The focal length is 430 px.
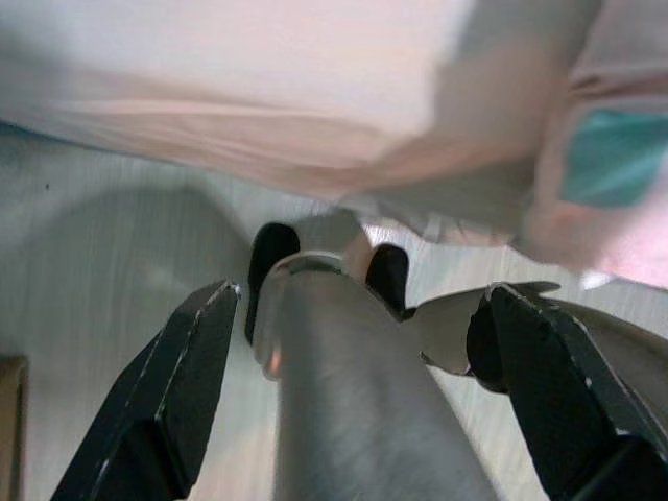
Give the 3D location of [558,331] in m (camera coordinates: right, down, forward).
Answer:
(0.044, 0.016, 0.083)

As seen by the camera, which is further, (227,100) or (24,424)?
(24,424)

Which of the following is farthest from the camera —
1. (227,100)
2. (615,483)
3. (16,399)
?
(16,399)

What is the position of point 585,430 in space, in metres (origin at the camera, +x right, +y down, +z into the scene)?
(0.042, 0.030, 0.071)

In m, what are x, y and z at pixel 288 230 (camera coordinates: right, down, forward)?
(-0.073, -0.030, 0.635)

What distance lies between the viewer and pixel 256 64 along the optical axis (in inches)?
6.97

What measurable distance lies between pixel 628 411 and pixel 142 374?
81mm

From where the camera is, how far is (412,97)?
0.622 feet

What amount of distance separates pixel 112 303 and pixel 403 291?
42.0 cm

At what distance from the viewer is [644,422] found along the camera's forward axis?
0.066 metres

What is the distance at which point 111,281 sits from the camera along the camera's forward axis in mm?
605

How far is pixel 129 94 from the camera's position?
179 millimetres

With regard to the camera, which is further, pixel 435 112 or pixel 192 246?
pixel 192 246

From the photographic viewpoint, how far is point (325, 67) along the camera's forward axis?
7.11 inches

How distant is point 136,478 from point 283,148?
16.5 centimetres

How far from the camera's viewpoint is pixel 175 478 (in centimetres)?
7.3

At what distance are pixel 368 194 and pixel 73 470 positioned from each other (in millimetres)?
192

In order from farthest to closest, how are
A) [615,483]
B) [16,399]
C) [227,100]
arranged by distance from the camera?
[16,399] > [227,100] > [615,483]

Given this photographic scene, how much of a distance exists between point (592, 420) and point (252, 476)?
2.379 feet

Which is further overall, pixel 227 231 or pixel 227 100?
pixel 227 231

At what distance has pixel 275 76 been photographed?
0.590 feet

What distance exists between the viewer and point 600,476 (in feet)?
0.225

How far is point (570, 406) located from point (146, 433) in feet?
0.239
